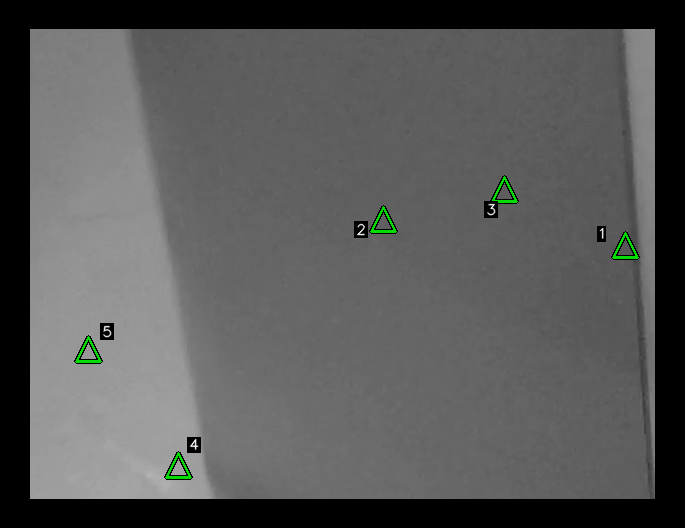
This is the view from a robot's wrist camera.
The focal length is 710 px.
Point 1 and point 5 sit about 13.7 centimeters from each other.
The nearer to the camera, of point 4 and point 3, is point 3.
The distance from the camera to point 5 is 18.7 centimeters.
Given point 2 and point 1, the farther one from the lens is point 2.
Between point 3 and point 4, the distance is 10.9 centimeters.
